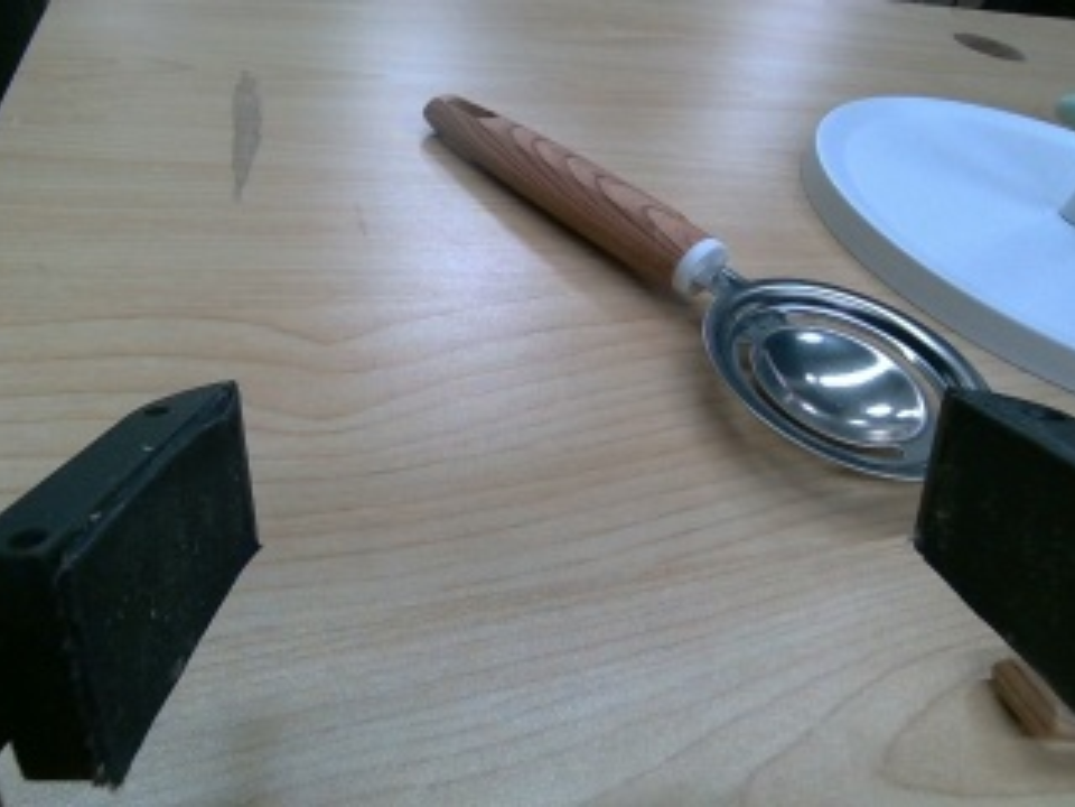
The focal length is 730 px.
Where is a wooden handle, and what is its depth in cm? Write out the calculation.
Position in the image: (636, 226)
Edge pixels: (543, 207), (576, 156)
Apparent size = sqrt((576 - 543)**2 + (207 - 156)**2) = 61 px
Physical size ~ 1.8 cm
Distance from the camera = focal length * physical size / apparent size = 730 * 1.8 / 61 = 21.5 cm
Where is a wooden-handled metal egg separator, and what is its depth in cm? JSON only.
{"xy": [834, 364], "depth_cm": 18.0}
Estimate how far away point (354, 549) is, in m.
0.136
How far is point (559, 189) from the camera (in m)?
0.220
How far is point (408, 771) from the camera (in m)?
0.111
